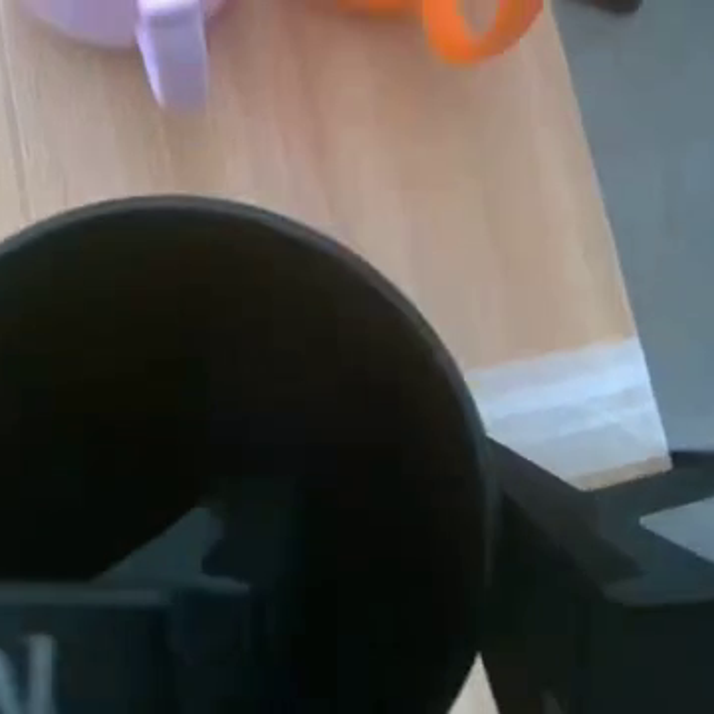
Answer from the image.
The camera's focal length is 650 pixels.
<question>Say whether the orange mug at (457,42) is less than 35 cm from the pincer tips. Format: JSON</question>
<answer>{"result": true}</answer>
